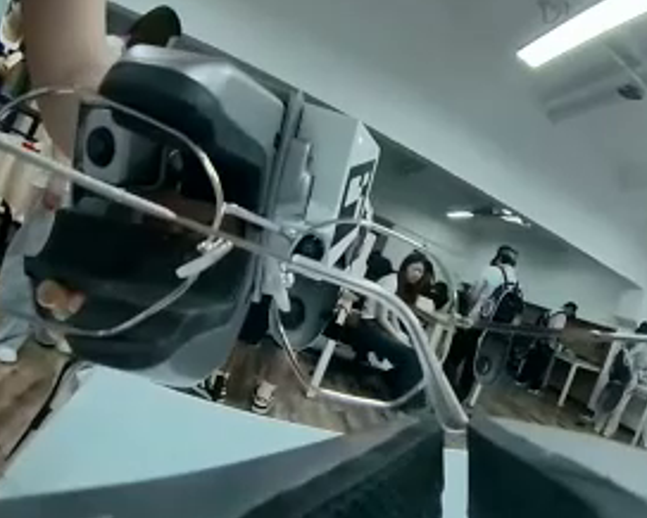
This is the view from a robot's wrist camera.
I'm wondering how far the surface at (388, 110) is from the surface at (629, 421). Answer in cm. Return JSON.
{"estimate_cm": 459.3}

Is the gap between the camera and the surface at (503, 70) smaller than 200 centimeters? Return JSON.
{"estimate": false}

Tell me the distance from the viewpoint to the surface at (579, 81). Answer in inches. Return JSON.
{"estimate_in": 107.4}

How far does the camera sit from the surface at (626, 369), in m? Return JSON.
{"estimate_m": 2.970}

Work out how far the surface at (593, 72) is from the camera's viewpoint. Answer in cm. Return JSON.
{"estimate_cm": 249.7}

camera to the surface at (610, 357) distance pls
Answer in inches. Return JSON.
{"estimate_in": 133.5}

